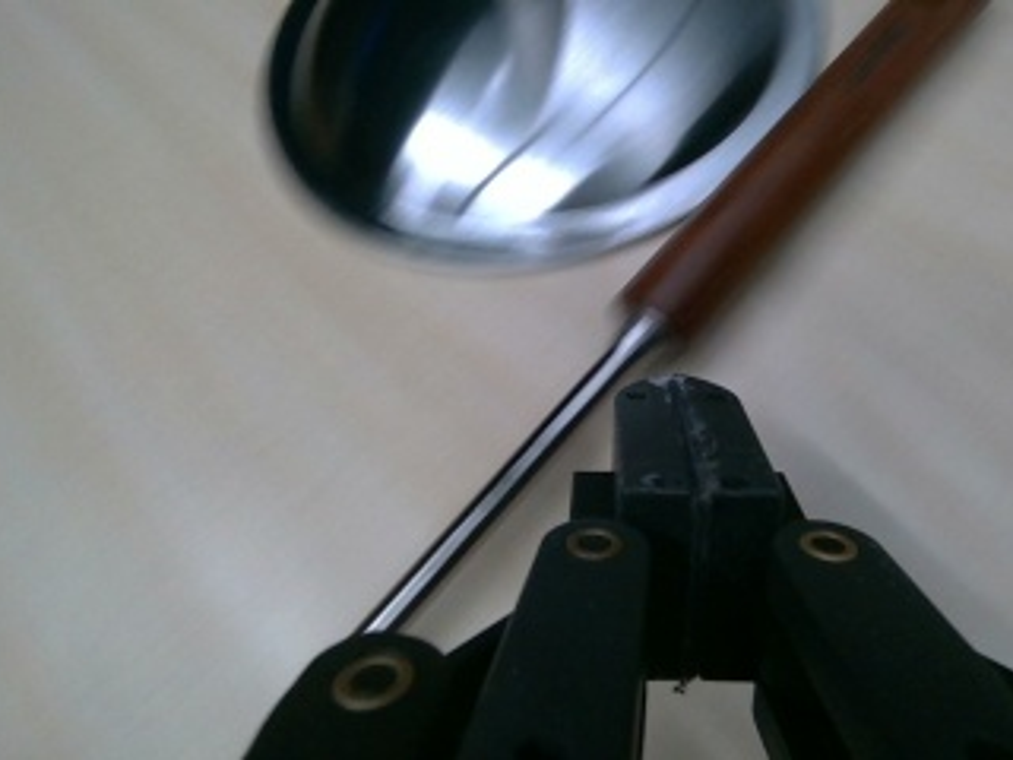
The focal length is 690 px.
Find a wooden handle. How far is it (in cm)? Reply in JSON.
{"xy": [717, 248], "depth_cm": 14.0}
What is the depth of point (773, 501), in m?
0.074
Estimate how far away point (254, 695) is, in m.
0.126
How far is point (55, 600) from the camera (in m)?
0.138
